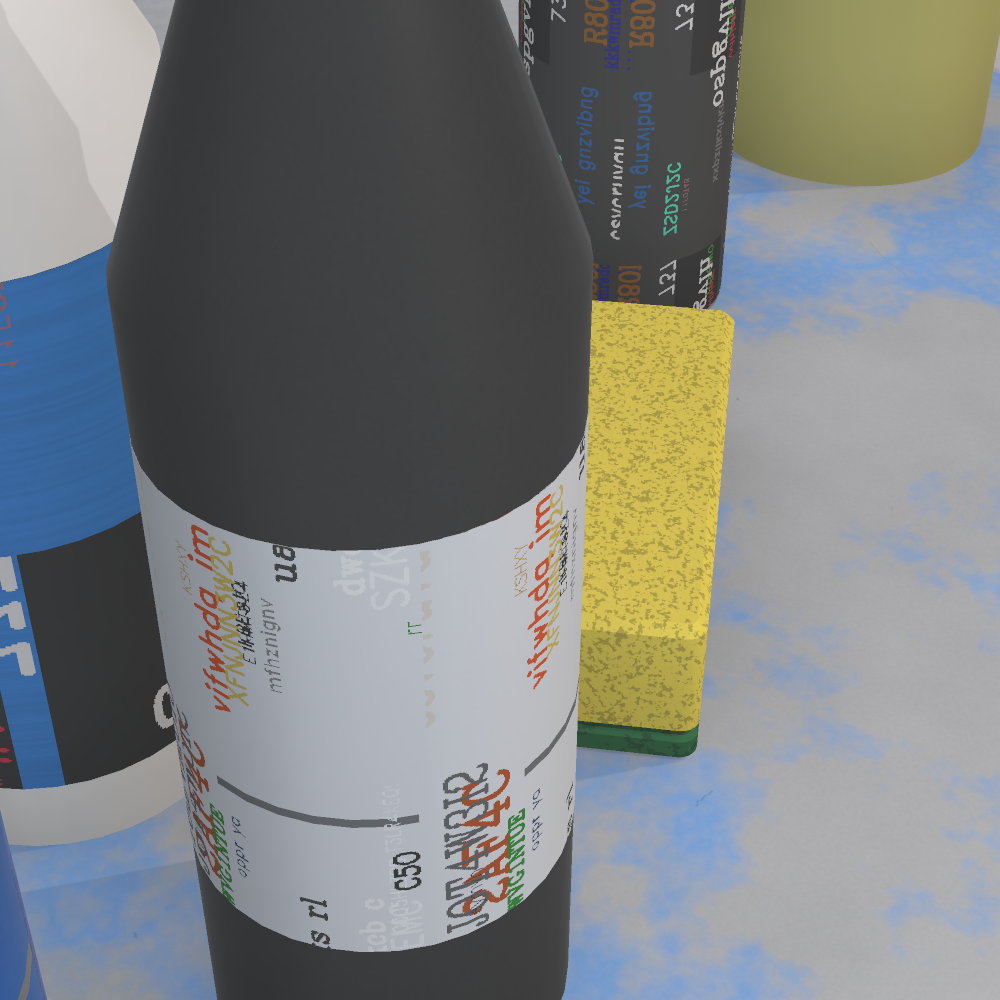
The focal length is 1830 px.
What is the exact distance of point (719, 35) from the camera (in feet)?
1.36

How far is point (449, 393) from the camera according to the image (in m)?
0.21

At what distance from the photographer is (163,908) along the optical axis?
320mm

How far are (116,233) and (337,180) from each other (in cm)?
3.7

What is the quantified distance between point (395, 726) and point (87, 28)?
0.355 ft

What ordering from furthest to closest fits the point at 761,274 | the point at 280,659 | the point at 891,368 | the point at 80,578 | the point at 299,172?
1. the point at 761,274
2. the point at 891,368
3. the point at 80,578
4. the point at 280,659
5. the point at 299,172

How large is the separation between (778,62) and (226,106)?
345 mm

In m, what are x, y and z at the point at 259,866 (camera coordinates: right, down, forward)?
(-0.034, 0.052, 0.259)

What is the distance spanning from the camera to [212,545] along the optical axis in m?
0.22

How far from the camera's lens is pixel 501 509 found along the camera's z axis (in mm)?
222

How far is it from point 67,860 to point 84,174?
13.2cm

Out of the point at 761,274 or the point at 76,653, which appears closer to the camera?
the point at 76,653

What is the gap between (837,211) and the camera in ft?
1.69

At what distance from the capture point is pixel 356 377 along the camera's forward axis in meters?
0.20

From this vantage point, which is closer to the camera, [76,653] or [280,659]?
[280,659]

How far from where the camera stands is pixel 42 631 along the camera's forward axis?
0.30 meters

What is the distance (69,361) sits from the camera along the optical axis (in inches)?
10.80

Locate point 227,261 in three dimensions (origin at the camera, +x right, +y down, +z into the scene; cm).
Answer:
(-3.0, -2.6, 20.1)

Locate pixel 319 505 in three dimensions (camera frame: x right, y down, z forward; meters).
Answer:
(-0.021, 0.001, 0.213)

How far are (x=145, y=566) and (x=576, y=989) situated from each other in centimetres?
10.1

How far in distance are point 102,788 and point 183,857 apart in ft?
0.06

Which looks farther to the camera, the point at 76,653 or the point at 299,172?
the point at 76,653

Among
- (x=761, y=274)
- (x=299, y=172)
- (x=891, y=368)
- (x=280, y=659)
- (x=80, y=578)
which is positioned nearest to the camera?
(x=299, y=172)
